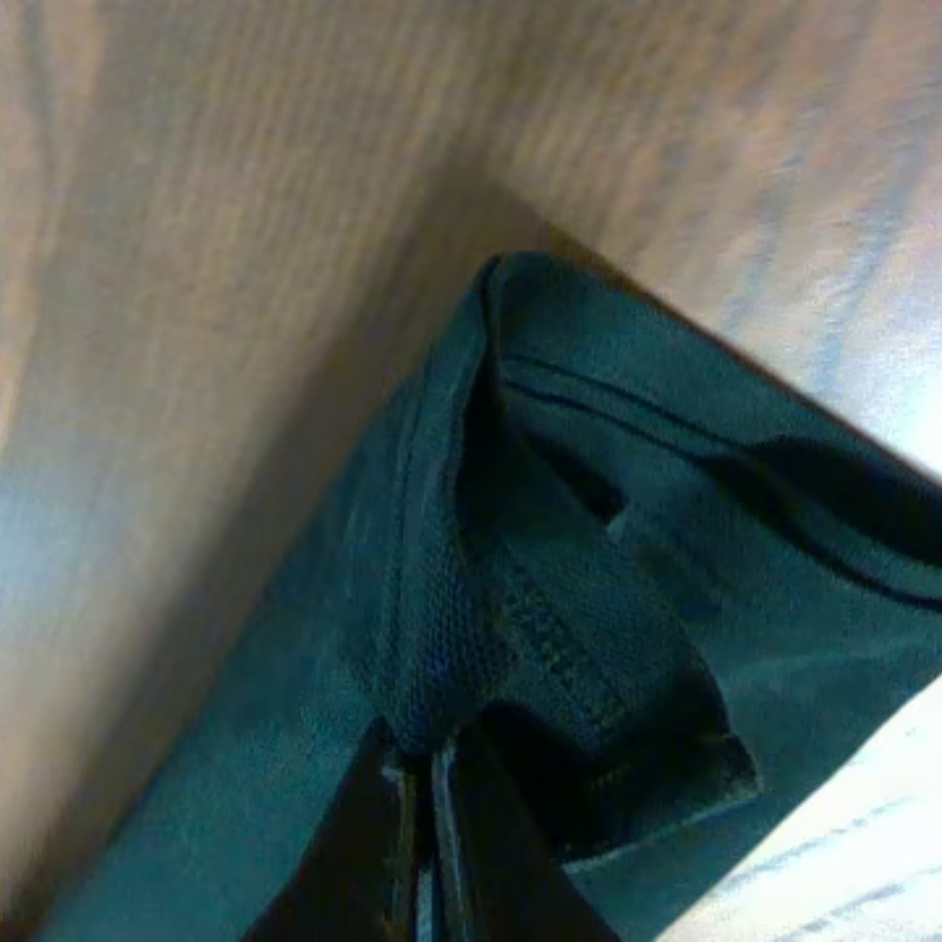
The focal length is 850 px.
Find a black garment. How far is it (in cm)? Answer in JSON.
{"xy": [733, 579], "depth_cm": 17.1}
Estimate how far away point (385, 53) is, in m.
0.17
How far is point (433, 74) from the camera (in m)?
0.17
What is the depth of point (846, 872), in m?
0.20
